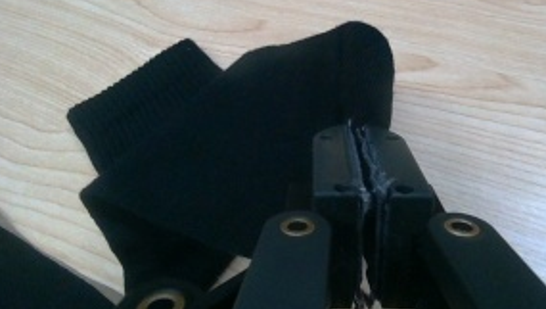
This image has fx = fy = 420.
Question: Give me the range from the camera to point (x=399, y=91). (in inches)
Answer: 7.3 inches.

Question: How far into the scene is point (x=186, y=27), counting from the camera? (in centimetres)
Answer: 23.6 centimetres.

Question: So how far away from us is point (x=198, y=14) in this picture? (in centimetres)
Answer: 23.9 centimetres.

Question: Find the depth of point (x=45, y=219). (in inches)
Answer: 7.5 inches.

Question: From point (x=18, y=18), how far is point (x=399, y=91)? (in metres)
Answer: 0.237 metres.

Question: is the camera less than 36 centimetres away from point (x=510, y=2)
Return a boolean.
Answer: True

